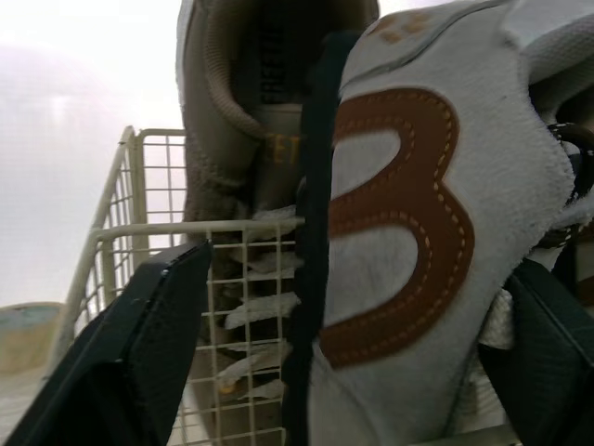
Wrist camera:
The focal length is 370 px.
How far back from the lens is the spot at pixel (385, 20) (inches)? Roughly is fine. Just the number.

4

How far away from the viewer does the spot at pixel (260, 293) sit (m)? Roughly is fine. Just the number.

0.15

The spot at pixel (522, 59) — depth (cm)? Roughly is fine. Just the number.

7

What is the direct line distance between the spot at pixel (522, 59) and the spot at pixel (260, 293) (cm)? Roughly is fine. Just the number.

12

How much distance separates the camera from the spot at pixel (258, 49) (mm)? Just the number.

138

